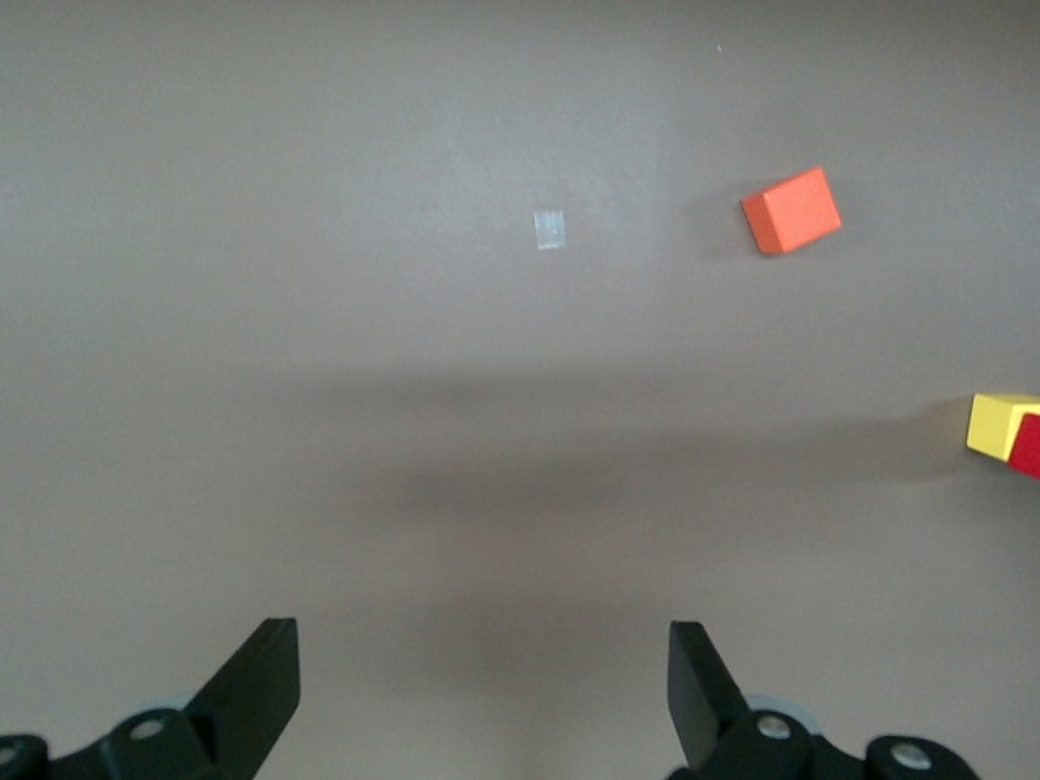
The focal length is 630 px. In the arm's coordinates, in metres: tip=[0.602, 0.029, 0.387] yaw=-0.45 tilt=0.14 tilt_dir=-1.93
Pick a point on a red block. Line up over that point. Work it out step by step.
Red block: at (792, 212)
Spot straight below the gripper: (507, 368)
Error right in the picture ≈ 0.224 m
Error up in the picture ≈ 0.126 m
Picture right, in the arm's axes = (cos(yaw), sin(yaw)) = (cos(-0.45), sin(-0.45)) = (0.900, -0.435)
Picture up, in the arm's axes = (-sin(yaw), cos(yaw)) = (0.435, 0.900)
Move = error right × picture right + error up × picture up = 0.224 × (0.900, -0.435) + 0.126 × (0.435, 0.900) = (0.256, 0.016) m
Target = tip + move = (0.602, 0.029) + (0.256, 0.016) = (0.858, 0.045) m
Distance to move = √(0.256² + 0.016²) = 0.256 m
Already lined up (within 0.02 m)? 0.256 ≥ 0.02, so no
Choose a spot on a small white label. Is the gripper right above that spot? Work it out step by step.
Small white label: at (550, 228)
Spot straight below the gripper: (507, 368)
Error right in the picture ≈ 0.039 m
Error up in the picture ≈ 0.118 m
Picture right, in the arm's axes = (cos(yaw), sin(yaw)) = (cos(-0.45), sin(-0.45)) = (0.900, -0.435)
Picture up, in the arm's axes = (-sin(yaw), cos(yaw)) = (0.435, 0.900)
Move = error right × picture right + error up × picture up = 0.039 × (0.900, -0.435) + 0.118 × (0.435, 0.900) = (0.086, 0.089) m
Target = tip + move = (0.602, 0.029) + (0.086, 0.089) = (0.688, 0.118) m
Distance to move = √(0.086² + 0.089²) = 0.124 m
Lined up (within 0.02 m)? 0.124 ≥ 0.02, so no
